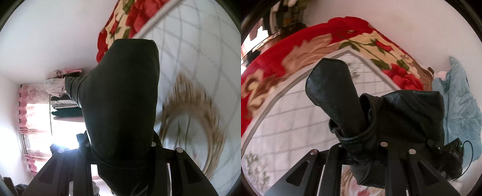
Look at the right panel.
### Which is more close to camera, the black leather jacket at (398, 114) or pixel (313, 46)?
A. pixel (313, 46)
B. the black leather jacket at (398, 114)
B

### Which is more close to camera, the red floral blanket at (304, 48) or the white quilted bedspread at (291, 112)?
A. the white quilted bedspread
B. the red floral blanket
A

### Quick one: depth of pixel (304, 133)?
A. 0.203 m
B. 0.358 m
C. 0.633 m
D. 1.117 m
A

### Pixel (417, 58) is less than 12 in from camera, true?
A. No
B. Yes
A

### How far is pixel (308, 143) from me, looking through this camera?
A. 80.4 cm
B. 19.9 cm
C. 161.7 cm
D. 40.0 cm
B

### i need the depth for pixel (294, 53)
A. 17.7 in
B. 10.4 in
B

